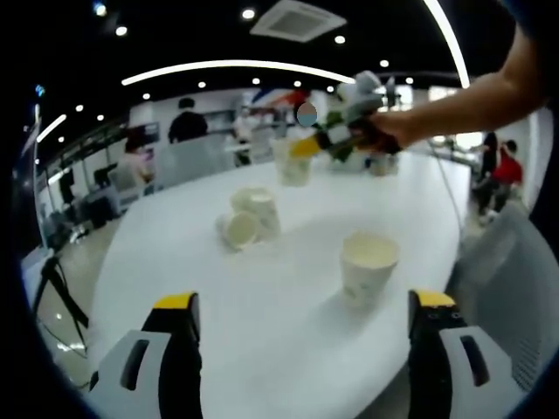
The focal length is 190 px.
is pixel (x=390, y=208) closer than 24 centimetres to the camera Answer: No.
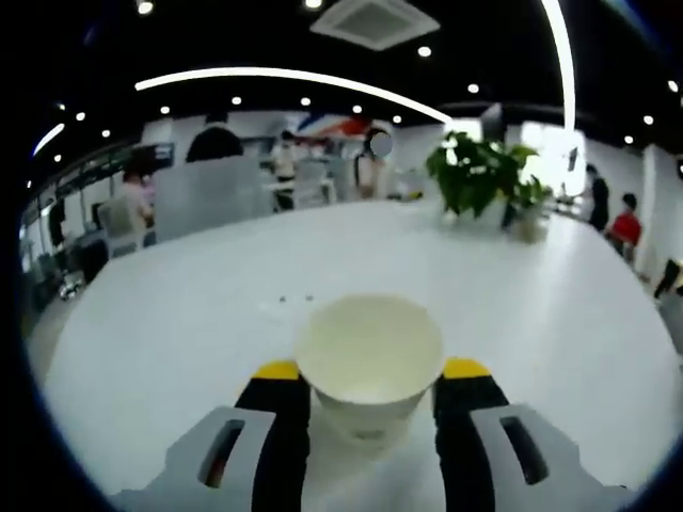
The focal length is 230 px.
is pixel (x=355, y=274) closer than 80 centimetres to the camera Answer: Yes.
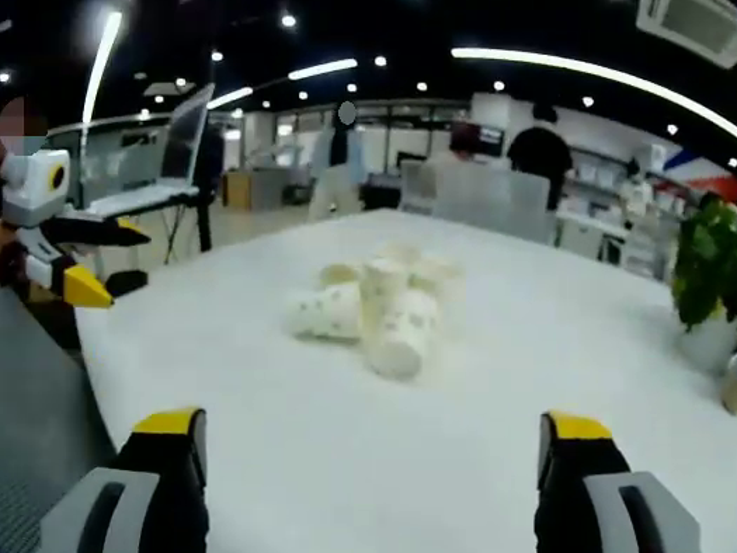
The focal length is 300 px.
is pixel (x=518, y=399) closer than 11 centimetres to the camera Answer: No.
